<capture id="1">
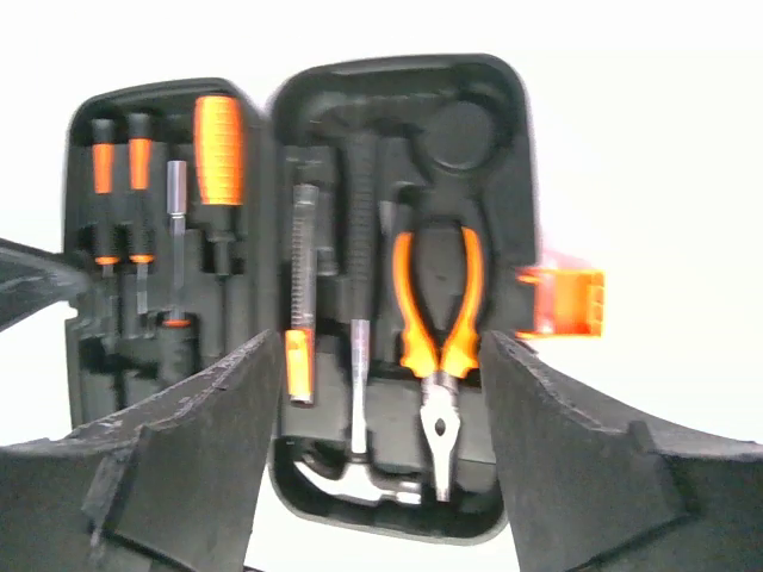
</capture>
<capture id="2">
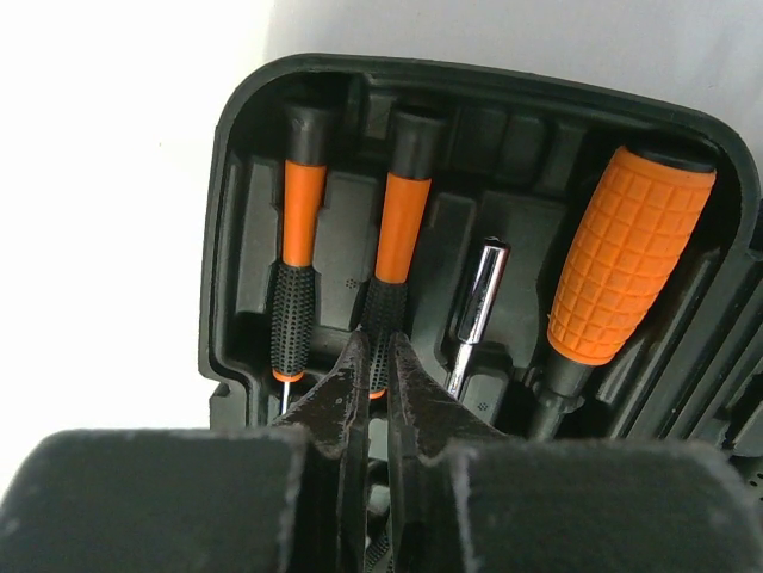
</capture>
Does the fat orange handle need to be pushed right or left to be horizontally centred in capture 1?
right
